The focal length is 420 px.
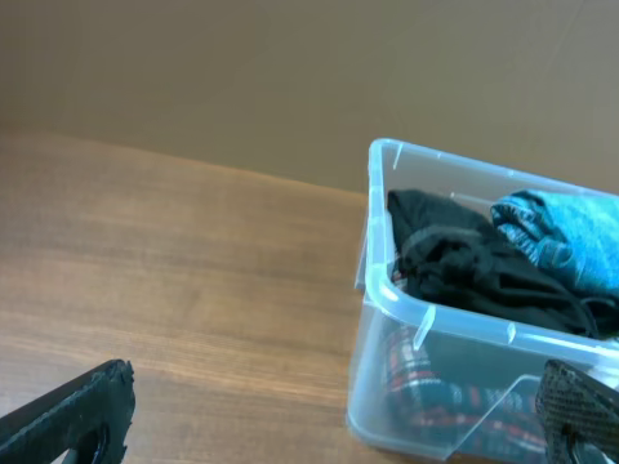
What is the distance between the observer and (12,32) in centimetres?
55.6

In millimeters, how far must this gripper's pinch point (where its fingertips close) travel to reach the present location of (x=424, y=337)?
130

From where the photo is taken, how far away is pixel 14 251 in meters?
0.395

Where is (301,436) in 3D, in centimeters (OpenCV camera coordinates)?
(-0.5, 13.8, 28.2)

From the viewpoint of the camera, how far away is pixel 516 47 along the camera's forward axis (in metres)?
0.512

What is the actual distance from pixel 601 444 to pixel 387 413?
200 millimetres

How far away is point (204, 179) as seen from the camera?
58.3 cm

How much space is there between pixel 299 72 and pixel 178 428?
1.446 feet

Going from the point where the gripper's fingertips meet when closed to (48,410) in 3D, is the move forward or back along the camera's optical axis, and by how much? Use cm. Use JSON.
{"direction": "back", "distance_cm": 2.3}

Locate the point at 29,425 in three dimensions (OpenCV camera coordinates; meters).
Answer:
(-0.044, 0.030, 0.068)

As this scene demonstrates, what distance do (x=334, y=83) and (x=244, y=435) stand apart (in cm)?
43.8

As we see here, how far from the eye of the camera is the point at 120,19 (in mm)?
536

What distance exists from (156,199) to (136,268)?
13.7 centimetres

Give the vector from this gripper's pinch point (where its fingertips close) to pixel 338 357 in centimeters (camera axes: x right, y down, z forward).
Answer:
(1.9, 7.1, 25.3)

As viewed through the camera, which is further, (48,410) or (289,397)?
(289,397)

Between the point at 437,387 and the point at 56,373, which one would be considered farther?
the point at 56,373

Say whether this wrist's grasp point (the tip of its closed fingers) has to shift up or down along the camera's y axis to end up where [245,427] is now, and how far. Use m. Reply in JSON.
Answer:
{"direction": "down", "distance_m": 0.097}

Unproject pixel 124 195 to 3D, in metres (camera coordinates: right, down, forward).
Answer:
(-0.218, -0.043, 0.513)

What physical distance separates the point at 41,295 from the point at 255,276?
179 mm

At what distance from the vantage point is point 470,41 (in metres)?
0.514

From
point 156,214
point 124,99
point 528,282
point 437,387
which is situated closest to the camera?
point 437,387

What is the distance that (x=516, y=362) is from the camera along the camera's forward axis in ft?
0.711

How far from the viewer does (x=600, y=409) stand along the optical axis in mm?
69

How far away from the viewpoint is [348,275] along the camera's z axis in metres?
0.453

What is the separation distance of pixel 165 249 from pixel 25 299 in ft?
0.412

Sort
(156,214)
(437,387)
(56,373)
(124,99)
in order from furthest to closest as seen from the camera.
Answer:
(124,99)
(156,214)
(56,373)
(437,387)

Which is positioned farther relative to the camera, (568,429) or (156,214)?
(156,214)
